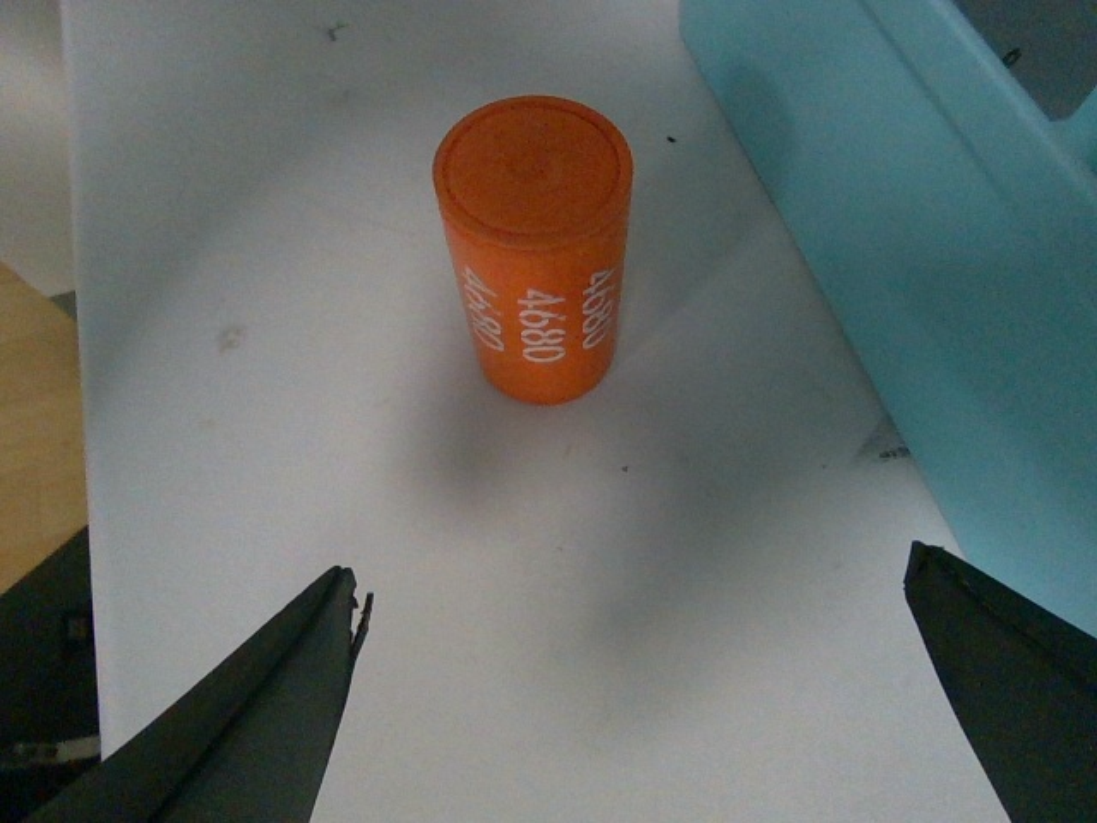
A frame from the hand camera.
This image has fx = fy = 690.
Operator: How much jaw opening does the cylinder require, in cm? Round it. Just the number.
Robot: 4
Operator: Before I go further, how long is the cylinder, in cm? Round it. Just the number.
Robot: 9
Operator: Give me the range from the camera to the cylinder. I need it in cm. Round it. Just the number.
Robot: 15
